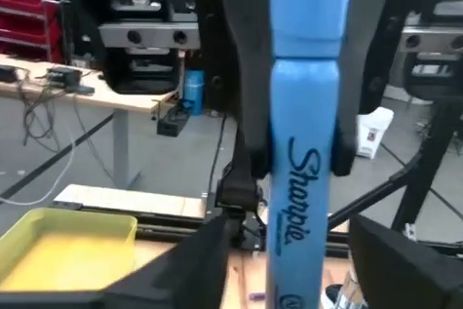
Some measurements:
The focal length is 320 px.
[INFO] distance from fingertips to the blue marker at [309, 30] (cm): 6.5
